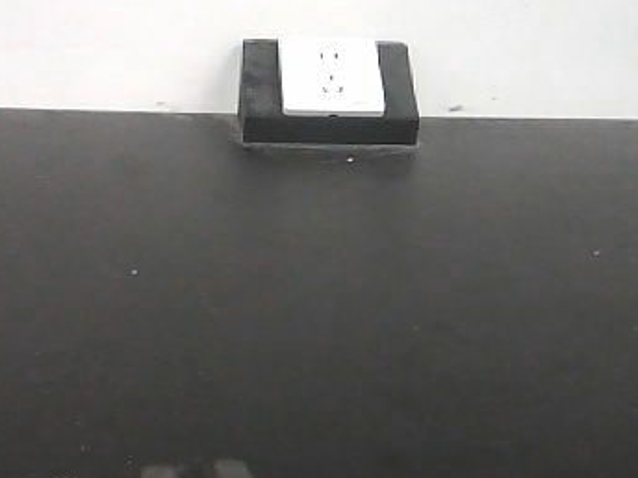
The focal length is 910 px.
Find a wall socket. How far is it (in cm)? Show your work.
Location: (331, 76)
Endpoints: (280, 75), (381, 75)
Apparent span = 381 - 280 = 101 px
True span: about 8.6 cm
Depth = focal length * true span / apparent span = 910 * 8.6 / 101 = 77.5 cm
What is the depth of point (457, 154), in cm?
75.5
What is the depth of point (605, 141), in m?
0.79
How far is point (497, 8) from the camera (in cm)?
81.2
